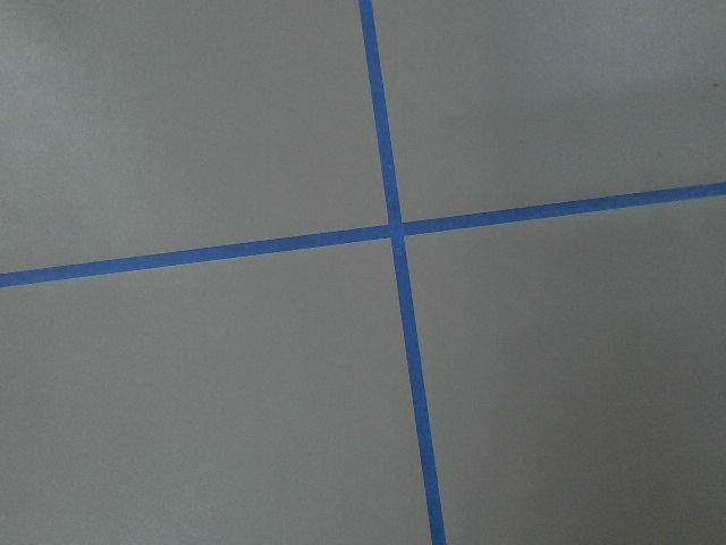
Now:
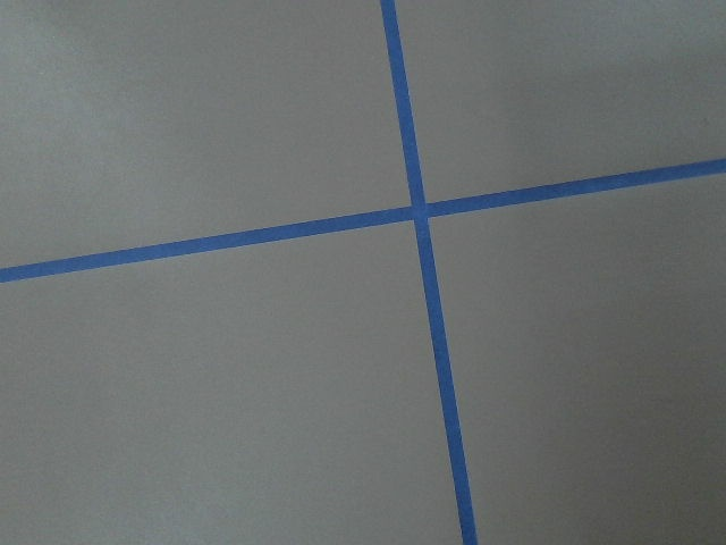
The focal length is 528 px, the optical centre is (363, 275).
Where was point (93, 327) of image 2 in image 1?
[75, 335]
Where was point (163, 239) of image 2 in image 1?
[148, 250]
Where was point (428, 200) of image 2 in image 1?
[404, 219]
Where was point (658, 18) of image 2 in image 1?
[618, 57]
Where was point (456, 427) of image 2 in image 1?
[428, 436]
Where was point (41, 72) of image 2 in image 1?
[32, 86]
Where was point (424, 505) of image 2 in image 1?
[396, 513]
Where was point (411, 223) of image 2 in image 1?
[388, 240]
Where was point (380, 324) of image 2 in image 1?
[357, 336]
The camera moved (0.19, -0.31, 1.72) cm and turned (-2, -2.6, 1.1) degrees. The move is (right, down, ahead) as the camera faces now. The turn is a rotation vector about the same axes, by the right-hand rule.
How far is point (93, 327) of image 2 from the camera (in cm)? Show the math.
Match in image 1: (75, 335)
Lens distortion: small
With the camera's turn undone = (75, 335) rotated by (2, 2.6, -1.1) degrees = (107, 320)
Shift in x = 107 - 93 = 14 px
Pixels from centre = 107 - 363 = -256 px
Depth = (focal length * move right - pixels from centre * move ahead) / shift = (528 * 0.19 - (-256) * 1.72) / 14 = (100.32 - (-440.32)) / 14 = 540.64 / 14 = 38.6 cm
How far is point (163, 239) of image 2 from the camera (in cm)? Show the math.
Match in image 1: (148, 250)
Lens distortion: small
With the camera's turn undone = (148, 250) rotated by (2, 2.6, -1.1) degrees = (174, 236)
Shift in x = 174 - 163 = 11 px
Pixels from centre = 174 - 363 = -189 px
Depth = (focal length * move right - pixels from centre * move ahead) / shift = (528 * 0.19 - (-189) * 1.72) / 11 = (100.32 - (-325.08)) / 11 = 425.4 / 11 = 38.7 cm
